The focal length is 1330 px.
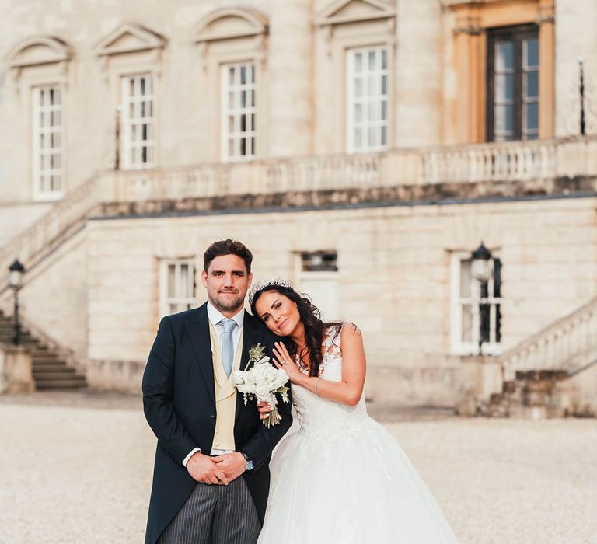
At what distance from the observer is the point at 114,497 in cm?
1266

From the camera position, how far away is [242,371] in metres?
6.43

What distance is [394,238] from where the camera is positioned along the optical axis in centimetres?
2488

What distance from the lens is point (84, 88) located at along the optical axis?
32625mm

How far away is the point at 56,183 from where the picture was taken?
1332 inches

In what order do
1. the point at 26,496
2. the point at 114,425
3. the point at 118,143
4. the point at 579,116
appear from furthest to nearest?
the point at 118,143
the point at 579,116
the point at 114,425
the point at 26,496

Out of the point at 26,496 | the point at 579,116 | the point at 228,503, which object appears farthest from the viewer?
the point at 579,116

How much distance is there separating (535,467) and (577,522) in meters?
3.41

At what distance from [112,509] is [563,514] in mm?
4040

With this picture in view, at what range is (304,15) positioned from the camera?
28.6 meters

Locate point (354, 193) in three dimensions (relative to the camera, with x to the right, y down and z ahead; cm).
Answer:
(105, -148, 2528)

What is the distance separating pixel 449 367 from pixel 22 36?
15484 millimetres

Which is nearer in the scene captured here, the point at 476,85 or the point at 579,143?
the point at 579,143

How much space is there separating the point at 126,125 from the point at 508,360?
14.1m

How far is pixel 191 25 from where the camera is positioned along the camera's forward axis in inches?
1212

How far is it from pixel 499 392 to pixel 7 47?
18.4 metres

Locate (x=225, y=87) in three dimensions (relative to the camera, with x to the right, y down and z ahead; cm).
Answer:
(-167, -425, 3067)

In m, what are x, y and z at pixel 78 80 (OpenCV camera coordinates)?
(-5.39, -4.71, 32.72)

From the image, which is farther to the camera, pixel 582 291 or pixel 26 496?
pixel 582 291

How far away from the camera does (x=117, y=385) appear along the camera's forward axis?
27969mm

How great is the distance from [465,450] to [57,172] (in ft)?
65.1

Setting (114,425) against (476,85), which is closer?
(114,425)

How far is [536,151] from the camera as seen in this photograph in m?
23.5
